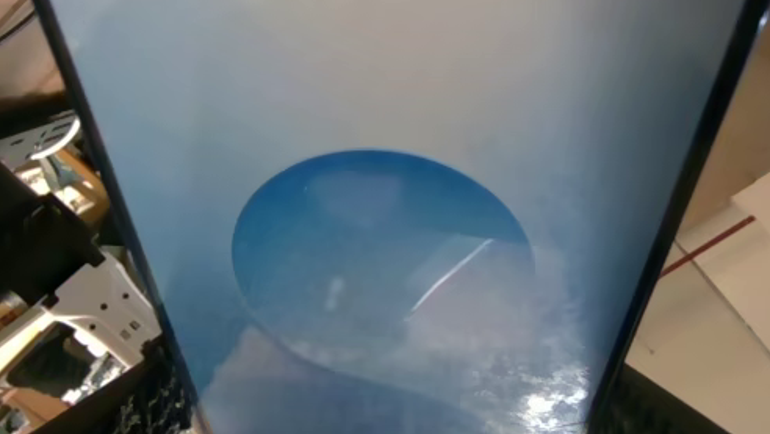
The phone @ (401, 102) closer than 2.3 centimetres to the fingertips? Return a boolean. false
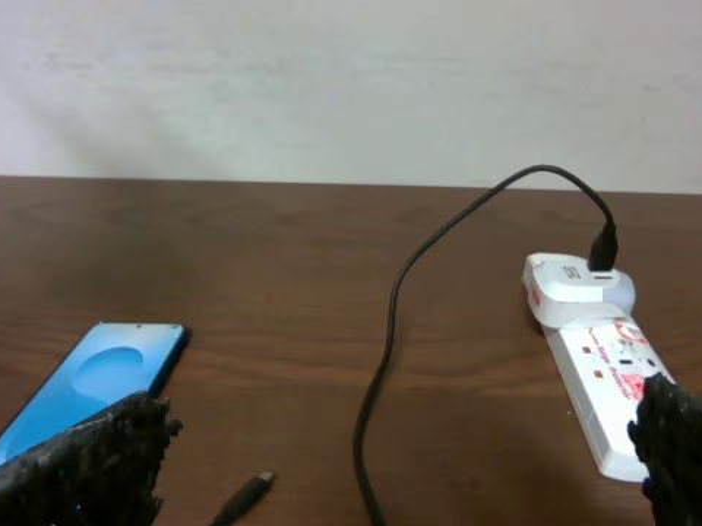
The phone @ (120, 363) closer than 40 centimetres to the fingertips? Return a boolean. true
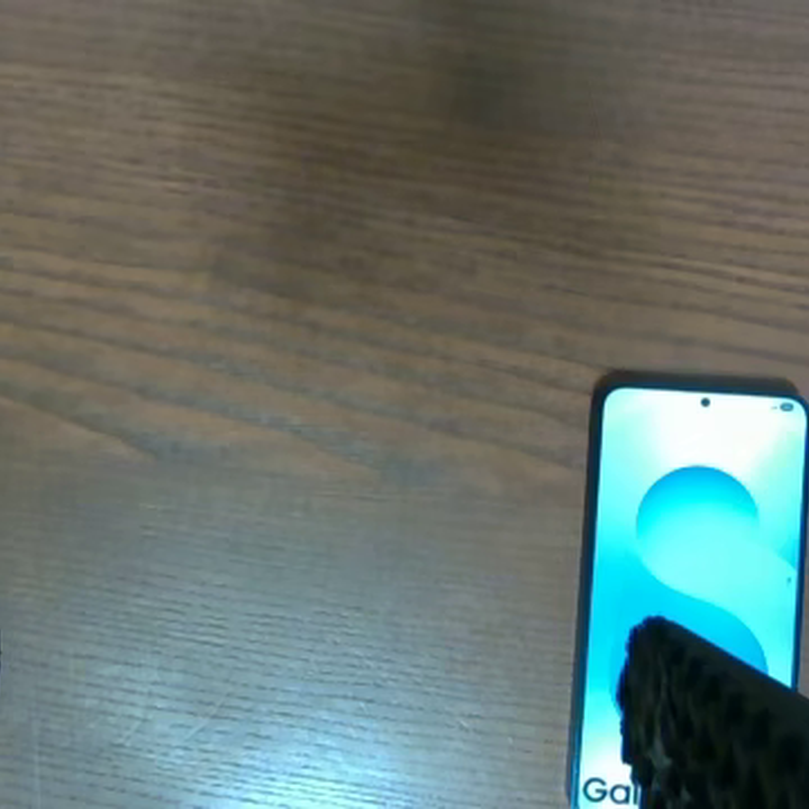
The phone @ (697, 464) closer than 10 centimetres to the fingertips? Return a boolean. false
